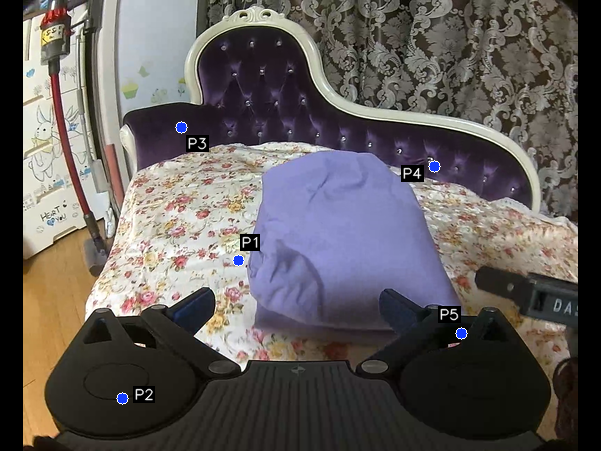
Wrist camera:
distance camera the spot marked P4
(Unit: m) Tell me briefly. About 0.650 metres from the camera.
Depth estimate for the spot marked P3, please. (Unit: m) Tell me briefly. I'd say 0.698 metres.
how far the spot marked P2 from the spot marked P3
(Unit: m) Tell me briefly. Approximately 0.820 metres.
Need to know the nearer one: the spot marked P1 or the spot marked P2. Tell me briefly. Closer: the spot marked P2
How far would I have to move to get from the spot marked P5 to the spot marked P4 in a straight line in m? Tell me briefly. roughly 0.697 metres
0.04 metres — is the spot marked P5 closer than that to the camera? No
